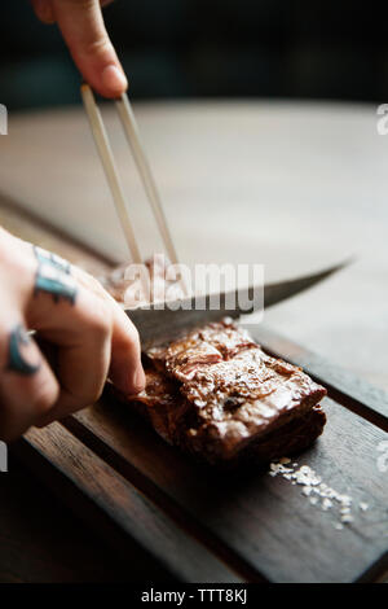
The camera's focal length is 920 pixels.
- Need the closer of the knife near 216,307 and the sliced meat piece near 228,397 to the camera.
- the sliced meat piece
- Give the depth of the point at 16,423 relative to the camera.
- approx. 46.1 cm
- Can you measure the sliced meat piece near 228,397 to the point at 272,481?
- approx. 5.5 cm
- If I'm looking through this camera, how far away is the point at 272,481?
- approx. 51.9 cm
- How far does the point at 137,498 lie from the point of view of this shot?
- approx. 50.8 cm
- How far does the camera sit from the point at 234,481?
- approx. 51.8 cm
